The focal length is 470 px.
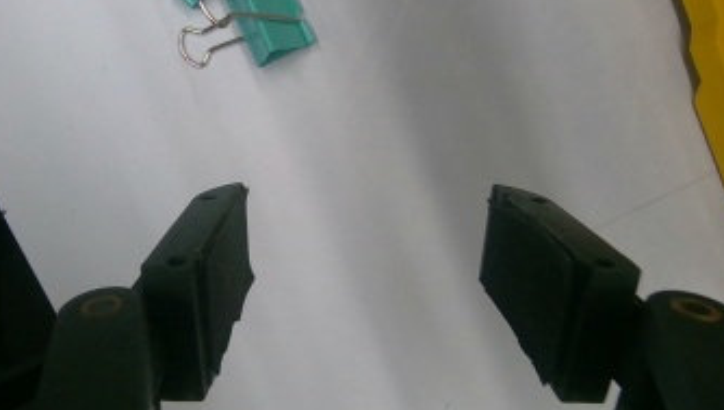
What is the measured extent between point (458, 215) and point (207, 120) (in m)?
0.125

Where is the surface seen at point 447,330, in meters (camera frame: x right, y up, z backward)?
(0.042, -0.062, -0.234)

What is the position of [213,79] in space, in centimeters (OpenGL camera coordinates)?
(-6.7, 5.7, -20.8)

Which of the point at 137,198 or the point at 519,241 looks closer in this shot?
the point at 519,241

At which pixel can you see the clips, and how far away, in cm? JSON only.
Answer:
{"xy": [265, 18], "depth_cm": 19.1}

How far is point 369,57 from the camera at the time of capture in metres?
0.217

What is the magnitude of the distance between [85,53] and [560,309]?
212mm

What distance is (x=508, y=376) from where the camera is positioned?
24.1 centimetres

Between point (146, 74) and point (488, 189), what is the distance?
0.546 ft

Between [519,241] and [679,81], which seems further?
[679,81]

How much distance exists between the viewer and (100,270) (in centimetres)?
20.8

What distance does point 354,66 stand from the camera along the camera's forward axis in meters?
0.216

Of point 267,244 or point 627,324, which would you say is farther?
point 267,244

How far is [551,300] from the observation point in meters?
0.083

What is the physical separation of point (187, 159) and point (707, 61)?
236 millimetres

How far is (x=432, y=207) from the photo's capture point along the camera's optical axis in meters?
0.227

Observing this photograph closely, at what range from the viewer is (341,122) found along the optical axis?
0.715ft

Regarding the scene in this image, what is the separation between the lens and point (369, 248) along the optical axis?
0.740 feet
